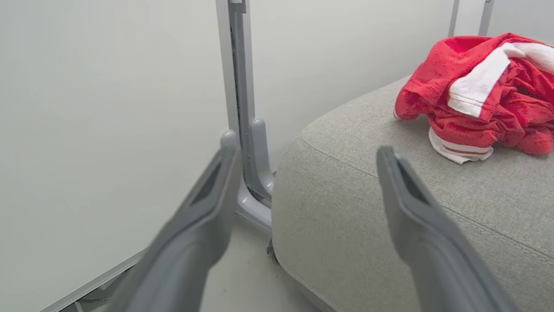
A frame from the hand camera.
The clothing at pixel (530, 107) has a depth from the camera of 34.8 cm.
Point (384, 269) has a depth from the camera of 40.7 cm.
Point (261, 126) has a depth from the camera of 81.4 cm.
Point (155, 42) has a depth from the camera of 58.3 cm.
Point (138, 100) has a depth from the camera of 59.8 cm.
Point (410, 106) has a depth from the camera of 43.4 cm.
